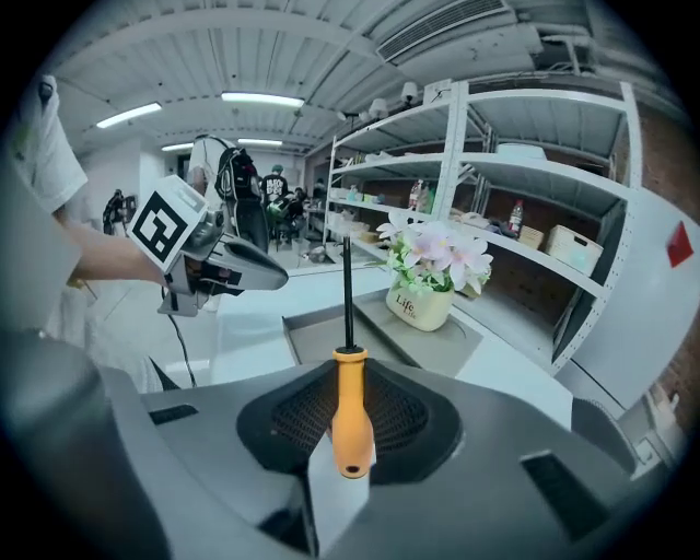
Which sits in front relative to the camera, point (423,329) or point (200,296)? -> point (200,296)
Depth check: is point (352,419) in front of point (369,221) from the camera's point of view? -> Yes.
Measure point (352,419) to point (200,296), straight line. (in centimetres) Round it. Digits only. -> 22
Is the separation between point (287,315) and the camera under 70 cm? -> Yes.
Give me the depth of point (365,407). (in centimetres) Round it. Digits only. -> 10
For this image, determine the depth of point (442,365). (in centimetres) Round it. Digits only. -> 21
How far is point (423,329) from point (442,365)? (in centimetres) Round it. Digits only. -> 7
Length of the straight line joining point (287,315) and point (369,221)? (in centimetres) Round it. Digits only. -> 239
